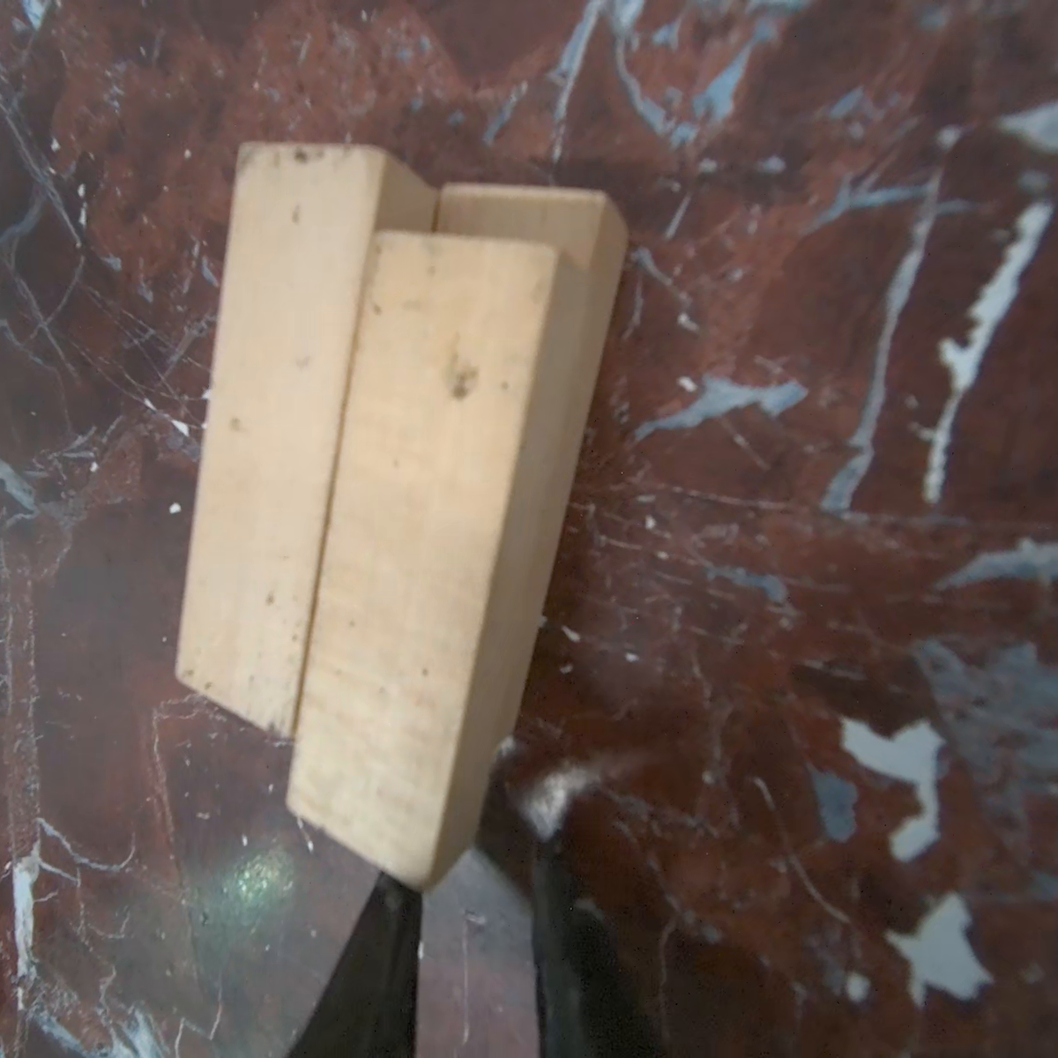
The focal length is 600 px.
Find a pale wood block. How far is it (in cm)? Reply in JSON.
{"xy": [465, 420], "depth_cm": 7.0}
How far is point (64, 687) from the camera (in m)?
0.161
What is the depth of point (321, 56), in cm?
11.1
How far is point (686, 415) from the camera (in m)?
0.086
